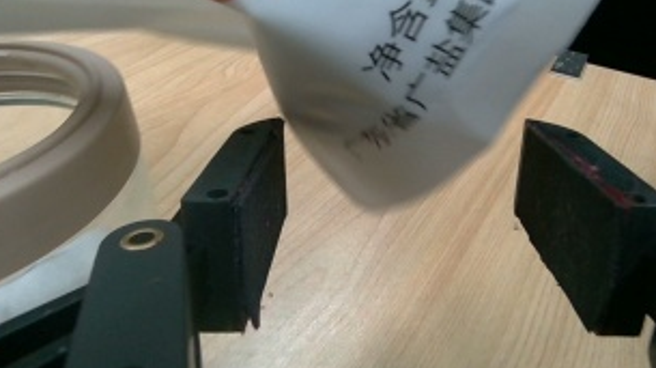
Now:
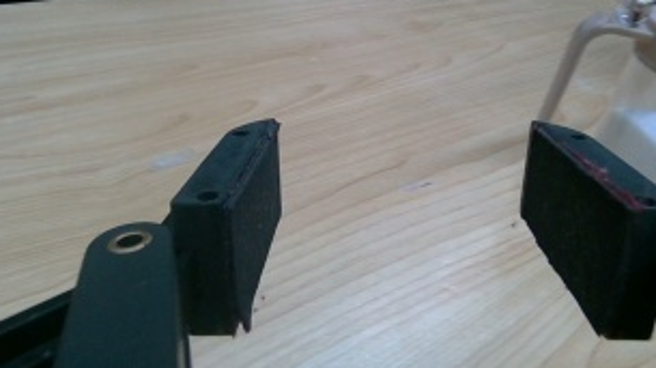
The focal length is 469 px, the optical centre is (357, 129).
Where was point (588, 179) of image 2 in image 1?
on the gripper
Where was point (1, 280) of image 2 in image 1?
out of view
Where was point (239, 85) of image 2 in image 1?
out of view
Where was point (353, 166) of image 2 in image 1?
out of view
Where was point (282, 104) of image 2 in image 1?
out of view
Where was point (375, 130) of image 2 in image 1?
out of view
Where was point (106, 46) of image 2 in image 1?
out of view
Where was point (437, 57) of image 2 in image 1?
out of view
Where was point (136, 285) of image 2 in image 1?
on the gripper
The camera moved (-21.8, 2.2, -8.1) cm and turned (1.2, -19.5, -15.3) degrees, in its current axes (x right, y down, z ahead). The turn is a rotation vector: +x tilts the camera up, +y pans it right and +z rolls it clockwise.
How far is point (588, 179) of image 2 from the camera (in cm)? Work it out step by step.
Same point in image 1: it moves with the camera, so can't triangulate
Depth ≈ 7.8 cm
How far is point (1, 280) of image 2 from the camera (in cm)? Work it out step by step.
Same point in image 1: out of view, so can't triangulate
Depth ≈ 17.2 cm
